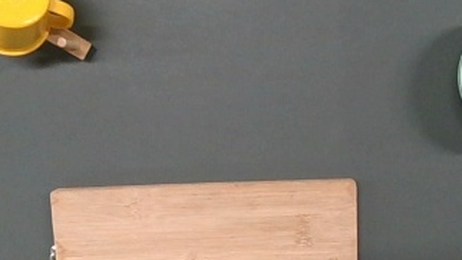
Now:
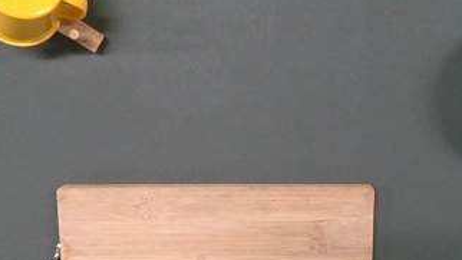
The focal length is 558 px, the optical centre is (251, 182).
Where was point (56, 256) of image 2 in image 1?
[51, 257]
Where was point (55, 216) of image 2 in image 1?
[49, 218]
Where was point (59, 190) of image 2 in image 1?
[52, 193]
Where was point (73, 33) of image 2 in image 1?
[61, 41]
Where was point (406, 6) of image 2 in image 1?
[380, 5]
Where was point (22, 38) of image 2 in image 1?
[12, 47]
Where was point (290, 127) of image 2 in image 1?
[273, 125]
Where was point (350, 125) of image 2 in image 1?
[331, 122]
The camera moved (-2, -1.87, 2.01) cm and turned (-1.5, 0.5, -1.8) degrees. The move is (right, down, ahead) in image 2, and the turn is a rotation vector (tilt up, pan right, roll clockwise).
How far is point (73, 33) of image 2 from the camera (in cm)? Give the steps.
Match in image 1: (61, 41)
Lens distortion: small
Corrected for the turn = (61, 41) rotated by (1.5, -0.5, 1.8) degrees = (59, 19)
Disparity in x = 59 − 73 = -14 px
Pixels from centre = 59 − 251 = -192 px
Depth = (focal length × move right − pixels from centre × move ahead) ÷ disparity = (558 × (-2) − (-192) × 2.01) ÷ (-14) = (-1116 − (-385.92)) ÷ (-14) = -730.08 ÷ (-14) = 52.1 cm
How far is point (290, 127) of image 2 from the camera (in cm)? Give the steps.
Match in image 1: (273, 125)
Lens distortion: small
Corrected for the turn = (273, 125) rotated by (1.5, -0.5, 1.8) degrees = (270, 111)
Disparity in x = 270 − 290 = -20 px
Pixels from centre = 270 − 251 = 19 px
Depth = (focal length × move right − pixels from centre × move ahead) ÷ disparity = (558 × (-2) − 19 × 2.01) ÷ (-20) = (-1116 − 38.19) ÷ (-20) = -1154.19 ÷ (-20) = 57.7 cm
